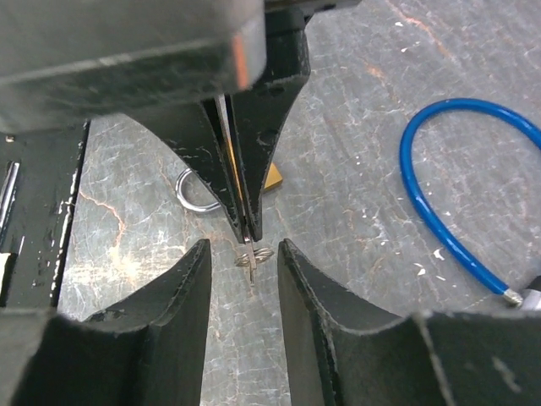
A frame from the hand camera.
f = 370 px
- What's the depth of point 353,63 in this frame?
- about 45.5 centimeters
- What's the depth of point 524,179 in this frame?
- about 39.5 centimeters
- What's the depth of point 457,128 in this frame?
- about 41.9 centimeters
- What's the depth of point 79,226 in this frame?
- about 34.3 centimeters
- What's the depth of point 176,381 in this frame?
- about 7.3 centimeters
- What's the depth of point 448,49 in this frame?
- about 47.3 centimeters
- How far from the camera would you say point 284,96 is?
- about 10.5 centimeters
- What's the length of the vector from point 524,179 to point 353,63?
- about 22.7 centimeters
